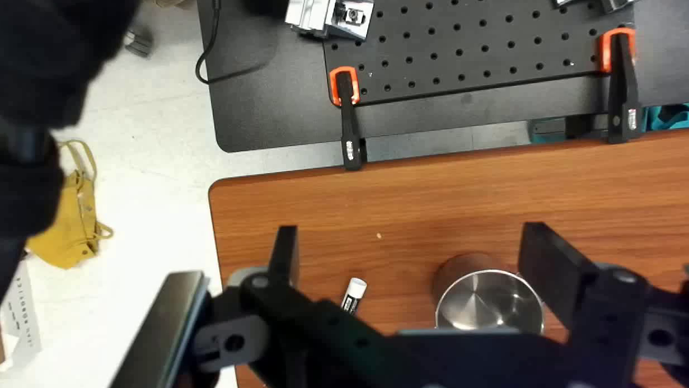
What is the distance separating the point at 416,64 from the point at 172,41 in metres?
1.05

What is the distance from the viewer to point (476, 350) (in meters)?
0.09

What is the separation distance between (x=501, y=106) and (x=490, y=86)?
0.02m

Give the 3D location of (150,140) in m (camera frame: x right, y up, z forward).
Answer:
(-0.610, 0.169, 1.284)

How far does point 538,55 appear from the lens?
0.41m

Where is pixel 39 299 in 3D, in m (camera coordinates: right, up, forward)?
(-1.045, -0.361, 1.401)

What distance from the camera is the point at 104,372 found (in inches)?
55.41

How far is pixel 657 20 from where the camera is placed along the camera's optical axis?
396 mm

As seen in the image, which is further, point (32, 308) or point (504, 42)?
point (32, 308)

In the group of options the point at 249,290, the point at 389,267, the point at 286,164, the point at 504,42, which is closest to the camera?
the point at 249,290

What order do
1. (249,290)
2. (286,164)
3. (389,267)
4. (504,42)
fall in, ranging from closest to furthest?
(249,290)
(504,42)
(389,267)
(286,164)

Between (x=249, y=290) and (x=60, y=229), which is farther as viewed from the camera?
(x=60, y=229)

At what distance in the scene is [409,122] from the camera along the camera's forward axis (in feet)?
1.44

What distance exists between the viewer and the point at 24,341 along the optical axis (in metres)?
1.35

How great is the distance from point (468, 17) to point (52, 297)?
62.25 inches

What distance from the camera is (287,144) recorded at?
1.515ft

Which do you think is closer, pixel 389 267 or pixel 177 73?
pixel 389 267

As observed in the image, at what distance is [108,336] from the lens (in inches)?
54.64

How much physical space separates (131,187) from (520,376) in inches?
56.01

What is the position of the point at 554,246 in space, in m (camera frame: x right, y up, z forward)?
(0.071, -0.018, 0.141)

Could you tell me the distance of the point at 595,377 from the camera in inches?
2.91

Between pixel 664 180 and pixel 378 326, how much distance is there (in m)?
0.33

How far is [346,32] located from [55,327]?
1534 mm
